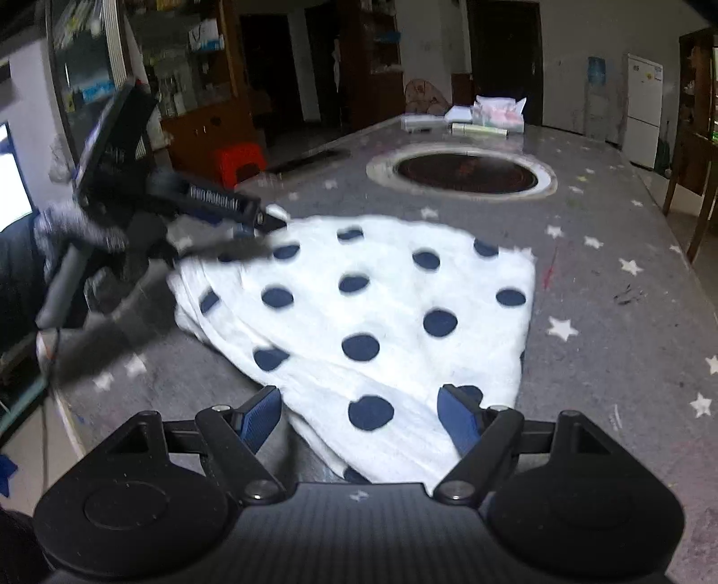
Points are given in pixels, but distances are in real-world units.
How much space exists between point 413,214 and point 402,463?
0.293 meters

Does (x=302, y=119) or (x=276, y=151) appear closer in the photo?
(x=276, y=151)

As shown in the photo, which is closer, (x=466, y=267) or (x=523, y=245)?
(x=466, y=267)

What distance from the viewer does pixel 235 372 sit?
207 millimetres

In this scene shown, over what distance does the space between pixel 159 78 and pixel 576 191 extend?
7.709ft

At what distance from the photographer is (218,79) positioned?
187.3 centimetres

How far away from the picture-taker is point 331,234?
0.819 feet

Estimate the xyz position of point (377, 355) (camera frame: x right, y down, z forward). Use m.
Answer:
(0.010, 0.023, 0.176)

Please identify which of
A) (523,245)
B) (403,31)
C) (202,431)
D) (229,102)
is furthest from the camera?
(403,31)

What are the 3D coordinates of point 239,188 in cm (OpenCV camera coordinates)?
(-20.6, -21.2, 52.5)

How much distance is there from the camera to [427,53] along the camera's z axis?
3161mm

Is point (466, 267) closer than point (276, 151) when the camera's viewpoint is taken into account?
Yes

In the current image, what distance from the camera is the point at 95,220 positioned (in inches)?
6.58

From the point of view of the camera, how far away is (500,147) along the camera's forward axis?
1.969 ft

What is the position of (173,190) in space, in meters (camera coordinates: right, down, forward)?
(-0.122, -0.080, 0.186)

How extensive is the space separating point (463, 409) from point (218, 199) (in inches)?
7.60

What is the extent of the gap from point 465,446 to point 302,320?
0.119 meters

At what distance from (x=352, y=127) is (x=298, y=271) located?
3.962 m

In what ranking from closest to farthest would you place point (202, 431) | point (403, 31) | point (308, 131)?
point (202, 431) < point (403, 31) < point (308, 131)

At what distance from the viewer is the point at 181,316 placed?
0.230m

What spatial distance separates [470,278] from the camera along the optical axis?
0.701ft

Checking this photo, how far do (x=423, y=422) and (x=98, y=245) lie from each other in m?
0.225

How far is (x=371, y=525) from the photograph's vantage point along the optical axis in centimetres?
4.4
